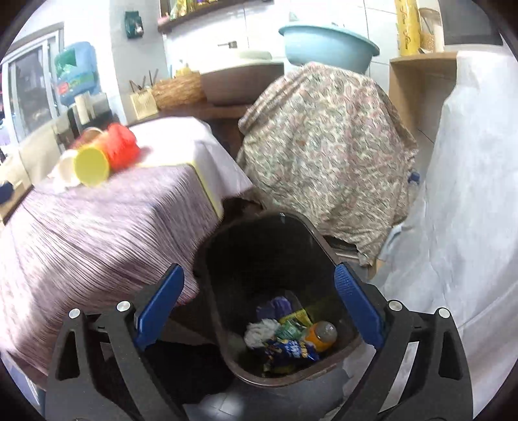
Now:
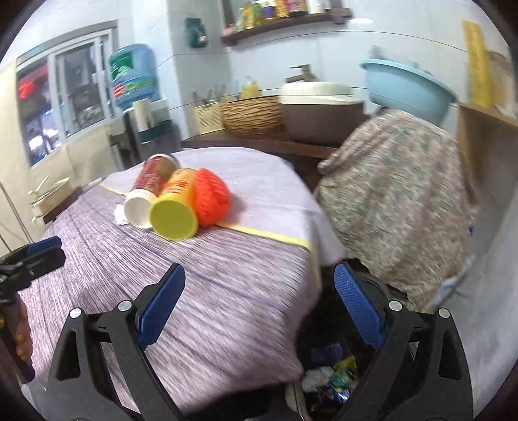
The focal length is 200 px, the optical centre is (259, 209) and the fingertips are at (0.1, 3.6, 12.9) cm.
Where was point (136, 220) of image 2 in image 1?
[67, 178]
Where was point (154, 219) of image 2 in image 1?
[77, 169]
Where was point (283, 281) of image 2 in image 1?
[161, 186]
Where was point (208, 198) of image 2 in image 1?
[115, 142]
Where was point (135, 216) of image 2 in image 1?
[66, 174]
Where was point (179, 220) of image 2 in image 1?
[95, 164]
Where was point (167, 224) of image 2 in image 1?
[87, 171]
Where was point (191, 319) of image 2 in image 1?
[89, 230]
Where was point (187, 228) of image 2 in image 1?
[101, 171]
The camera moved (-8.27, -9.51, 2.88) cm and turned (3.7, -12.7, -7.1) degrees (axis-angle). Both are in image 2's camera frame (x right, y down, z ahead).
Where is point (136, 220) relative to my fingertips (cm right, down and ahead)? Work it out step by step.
In image 1: (67, 178)
Lens distortion: too large to triangulate
Depth by eye: about 27.8 cm
Right of the camera: about -19.9 cm
Down from the camera: about 1.7 cm
From the fingertips = (right, down, depth) - fingertips = (-19.9, 1.7, 27.8) - (0.1, 3.6, 12.9) = (-20.0, -1.9, 14.9) cm
Between the fingers? no
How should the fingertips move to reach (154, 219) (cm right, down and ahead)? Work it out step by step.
In image 1: (77, 169)
Lens distortion: too large to triangulate
Depth by eye: about 24.7 cm
Right of the camera: about -14.4 cm
Down from the camera: about 1.4 cm
From the fingertips = (right, down, depth) - fingertips = (-14.4, 1.4, 24.7) - (0.1, 3.6, 12.9) = (-14.5, -2.2, 11.8) cm
Between the fingers? no
